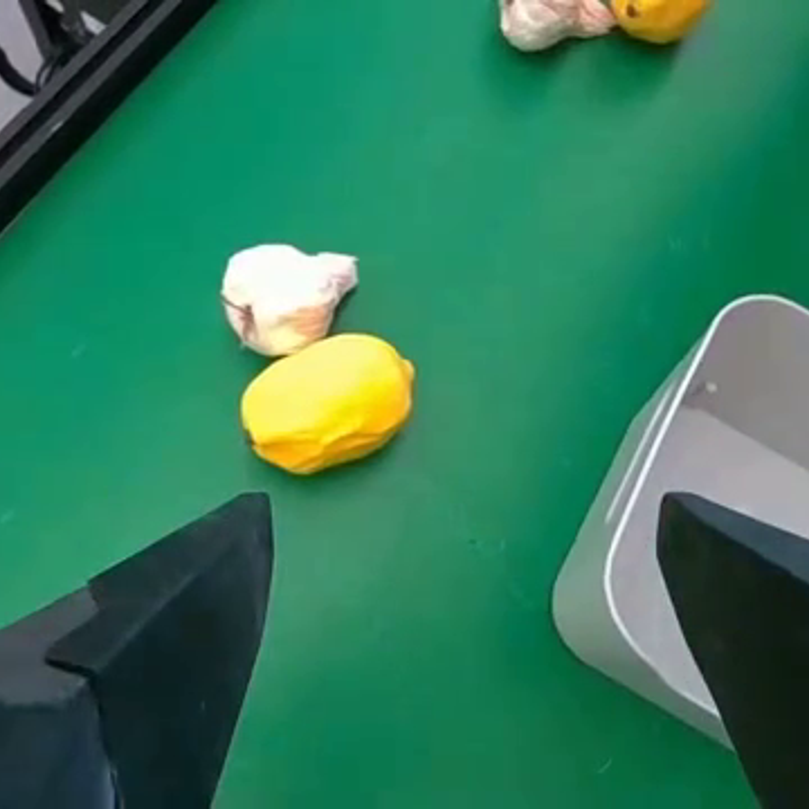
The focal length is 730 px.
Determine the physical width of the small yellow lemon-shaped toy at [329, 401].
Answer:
4.4 centimeters
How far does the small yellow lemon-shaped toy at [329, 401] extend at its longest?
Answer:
6.8 centimeters
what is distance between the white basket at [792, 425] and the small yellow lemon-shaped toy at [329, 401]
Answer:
19.5 centimeters
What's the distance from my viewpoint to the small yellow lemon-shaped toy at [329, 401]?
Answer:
26.5 centimeters
